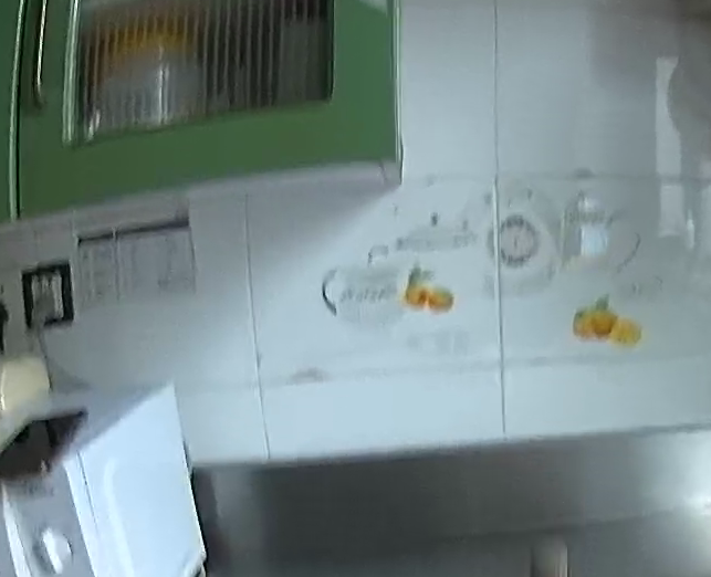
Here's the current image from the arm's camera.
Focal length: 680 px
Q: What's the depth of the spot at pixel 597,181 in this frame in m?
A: 0.878 metres
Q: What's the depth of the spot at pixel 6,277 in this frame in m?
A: 0.941 metres
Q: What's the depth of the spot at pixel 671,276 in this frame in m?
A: 0.880 metres
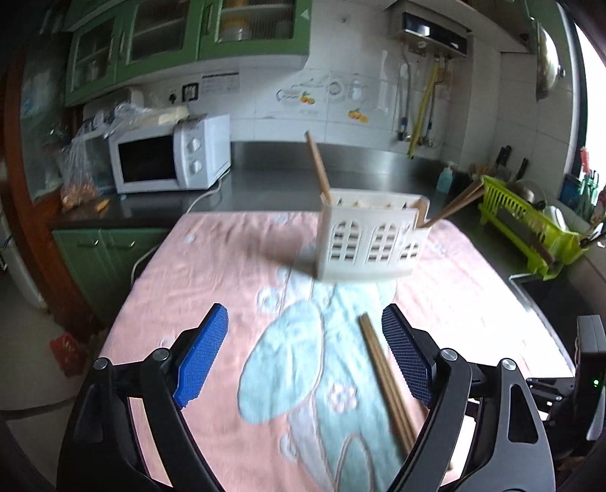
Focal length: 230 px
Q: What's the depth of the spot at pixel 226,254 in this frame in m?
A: 0.442 metres
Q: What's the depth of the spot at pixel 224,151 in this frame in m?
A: 0.856 metres
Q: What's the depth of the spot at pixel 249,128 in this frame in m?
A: 0.965 metres
